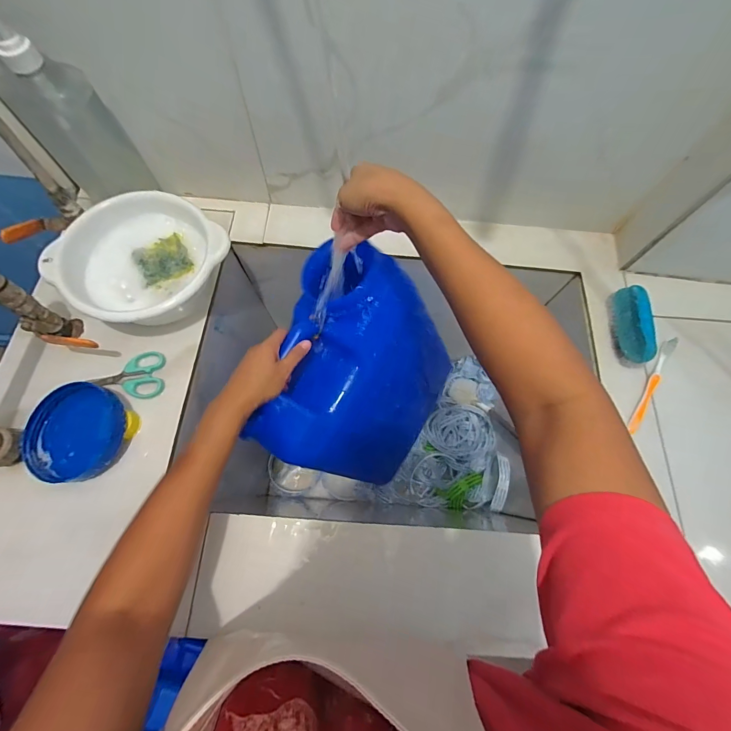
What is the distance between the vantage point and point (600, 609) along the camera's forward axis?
0.164 m

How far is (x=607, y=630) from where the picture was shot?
6.24 inches

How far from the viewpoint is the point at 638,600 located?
0.157 m

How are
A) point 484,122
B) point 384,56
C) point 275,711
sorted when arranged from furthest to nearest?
point 484,122 > point 384,56 > point 275,711

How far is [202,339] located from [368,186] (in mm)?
332

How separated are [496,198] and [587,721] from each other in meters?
0.593

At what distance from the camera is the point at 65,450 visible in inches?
17.45

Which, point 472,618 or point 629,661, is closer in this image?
point 629,661

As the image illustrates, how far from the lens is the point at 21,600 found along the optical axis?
47.1cm

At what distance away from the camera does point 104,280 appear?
0.482 meters

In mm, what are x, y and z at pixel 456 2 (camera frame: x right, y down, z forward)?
(90, -360, 356)

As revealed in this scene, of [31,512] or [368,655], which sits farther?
[31,512]

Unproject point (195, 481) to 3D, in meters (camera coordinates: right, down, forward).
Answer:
(-0.168, 0.115, 0.354)

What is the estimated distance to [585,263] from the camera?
23.20 inches

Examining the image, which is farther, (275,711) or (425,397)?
(425,397)

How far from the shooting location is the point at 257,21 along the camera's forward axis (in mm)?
383

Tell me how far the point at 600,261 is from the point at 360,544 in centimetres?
57.5

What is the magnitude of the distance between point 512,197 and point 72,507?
2.623 ft

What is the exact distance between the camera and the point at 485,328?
280 millimetres

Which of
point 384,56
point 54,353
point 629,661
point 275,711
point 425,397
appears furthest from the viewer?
point 425,397

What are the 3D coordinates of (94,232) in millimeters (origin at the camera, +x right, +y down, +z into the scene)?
(-376, -185, 498)

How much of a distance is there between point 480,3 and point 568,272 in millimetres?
389

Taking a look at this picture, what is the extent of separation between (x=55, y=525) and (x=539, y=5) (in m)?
0.845
